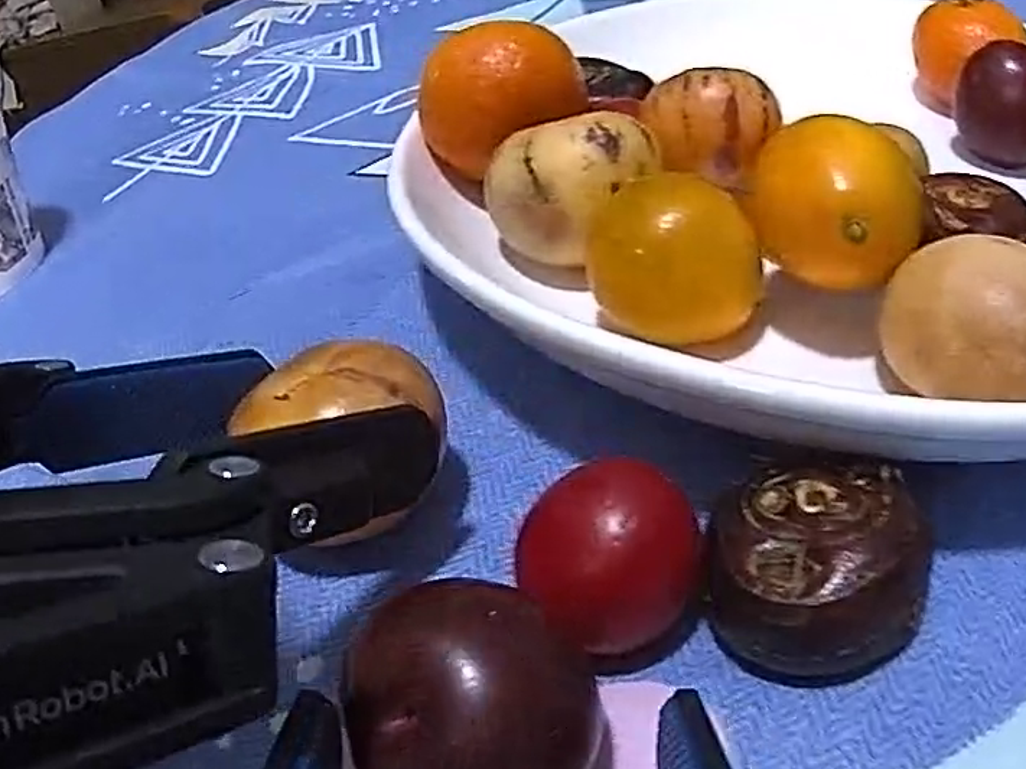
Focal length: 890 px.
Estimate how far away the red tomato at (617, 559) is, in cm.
14.4
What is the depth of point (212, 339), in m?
0.250
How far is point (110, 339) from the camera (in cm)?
26.5
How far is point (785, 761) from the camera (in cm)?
13.5
